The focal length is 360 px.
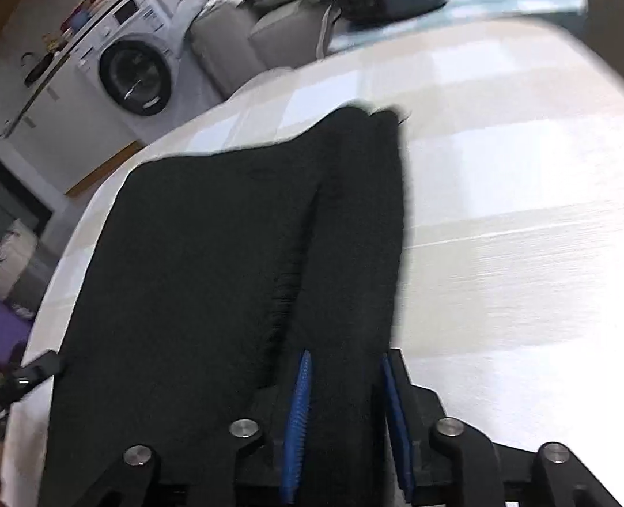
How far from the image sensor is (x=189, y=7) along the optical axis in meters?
1.229

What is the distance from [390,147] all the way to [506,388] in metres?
0.165

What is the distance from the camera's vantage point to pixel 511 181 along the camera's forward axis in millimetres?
180

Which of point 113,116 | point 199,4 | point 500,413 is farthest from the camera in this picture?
point 113,116

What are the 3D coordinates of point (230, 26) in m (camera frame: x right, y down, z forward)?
(-0.379, -1.010, 1.306)

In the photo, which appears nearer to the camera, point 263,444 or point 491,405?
point 263,444

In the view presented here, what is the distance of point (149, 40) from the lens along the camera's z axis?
146.8 cm

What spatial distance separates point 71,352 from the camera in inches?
8.65

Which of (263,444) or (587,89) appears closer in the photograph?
(263,444)

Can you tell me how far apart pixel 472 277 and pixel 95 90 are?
250.6cm

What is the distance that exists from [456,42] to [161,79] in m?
1.824

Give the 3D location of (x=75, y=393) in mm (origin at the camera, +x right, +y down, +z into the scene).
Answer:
(-173, 97, 198)

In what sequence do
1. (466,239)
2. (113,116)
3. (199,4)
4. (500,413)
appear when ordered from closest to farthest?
(500,413)
(466,239)
(199,4)
(113,116)

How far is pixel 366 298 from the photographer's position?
155 mm

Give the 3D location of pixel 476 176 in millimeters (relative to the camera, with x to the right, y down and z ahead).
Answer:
(98, -48, 192)

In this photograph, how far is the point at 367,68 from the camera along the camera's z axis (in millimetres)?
334

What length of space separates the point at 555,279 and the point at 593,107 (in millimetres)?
163

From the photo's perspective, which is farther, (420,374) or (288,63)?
(288,63)

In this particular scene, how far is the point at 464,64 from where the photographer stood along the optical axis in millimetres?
275

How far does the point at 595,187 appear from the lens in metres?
0.152

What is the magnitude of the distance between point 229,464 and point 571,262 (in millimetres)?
167

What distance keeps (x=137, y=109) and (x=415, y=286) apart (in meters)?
2.161

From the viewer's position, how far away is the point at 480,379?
12.9cm
